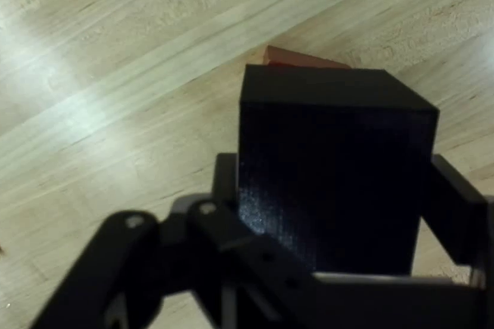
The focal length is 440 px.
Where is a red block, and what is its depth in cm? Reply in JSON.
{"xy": [301, 57], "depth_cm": 25.2}
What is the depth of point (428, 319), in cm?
8.4
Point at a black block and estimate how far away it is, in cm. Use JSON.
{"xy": [339, 152], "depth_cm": 14.0}
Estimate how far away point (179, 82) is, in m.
0.27
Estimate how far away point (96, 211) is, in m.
0.30
